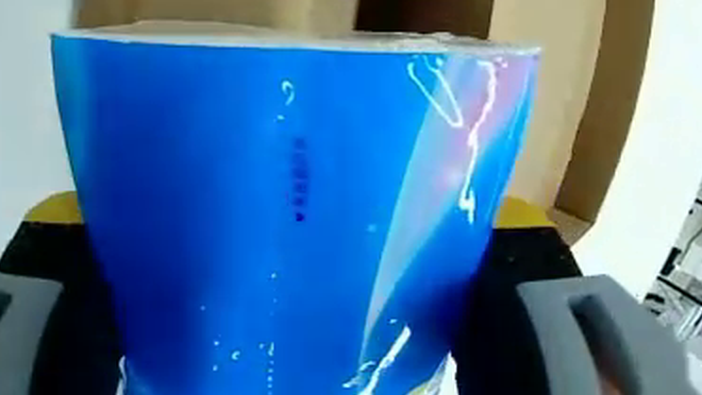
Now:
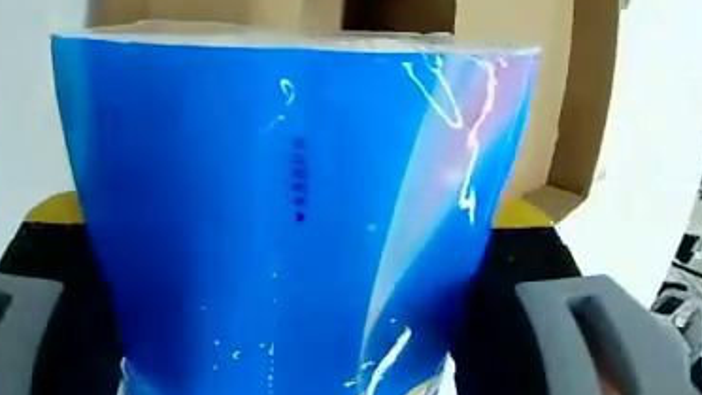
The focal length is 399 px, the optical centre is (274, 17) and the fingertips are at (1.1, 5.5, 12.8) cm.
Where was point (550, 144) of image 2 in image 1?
[566, 152]
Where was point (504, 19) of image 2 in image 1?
[538, 31]
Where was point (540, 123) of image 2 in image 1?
[559, 132]
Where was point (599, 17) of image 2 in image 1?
[631, 31]
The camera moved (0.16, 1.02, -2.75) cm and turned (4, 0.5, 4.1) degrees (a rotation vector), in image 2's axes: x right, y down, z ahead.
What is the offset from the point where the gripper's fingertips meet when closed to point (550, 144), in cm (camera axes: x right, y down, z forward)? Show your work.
Same point in image 1: (566, 152)
Lens distortion: too large to triangulate
Depth ≈ 22.9 cm
Right of the camera ≈ 20.1 cm
Down from the camera ≈ 9.3 cm
Offset = (right, down, depth) - fingertips = (20.1, 9.3, 22.9) - (1.1, 5.5, 12.8) = (19.0, 3.8, 10.1) cm
Between the fingers? no
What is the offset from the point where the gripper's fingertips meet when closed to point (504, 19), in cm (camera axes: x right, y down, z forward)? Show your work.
Same point in image 1: (538, 31)
Lens distortion: too large to triangulate
Depth ≈ 19.3 cm
Right of the camera ≈ 12.6 cm
Down from the camera ≈ 0.1 cm
Offset = (right, down, depth) - fingertips = (12.6, 0.1, 19.3) - (1.1, 5.5, 12.8) = (11.5, -5.4, 6.5) cm
Between the fingers? no
